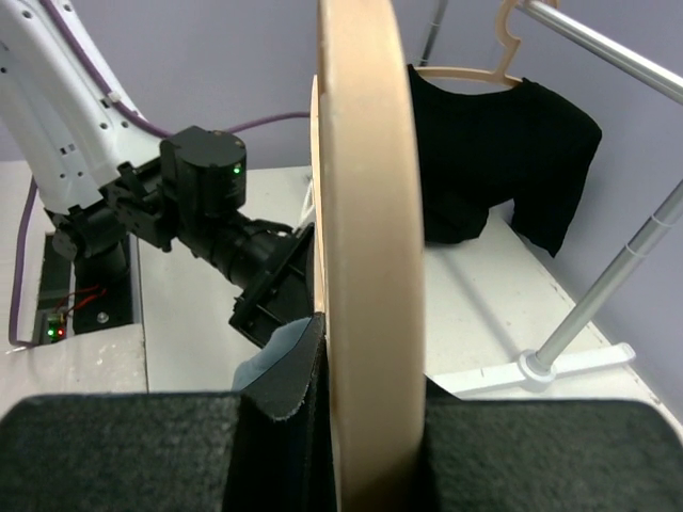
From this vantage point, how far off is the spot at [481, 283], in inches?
29 in

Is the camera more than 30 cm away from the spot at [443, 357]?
yes

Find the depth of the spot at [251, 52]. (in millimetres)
733 mm

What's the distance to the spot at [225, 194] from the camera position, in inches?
14 in

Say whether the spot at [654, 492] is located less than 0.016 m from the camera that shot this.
no

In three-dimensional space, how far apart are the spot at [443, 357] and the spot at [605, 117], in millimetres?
483 mm

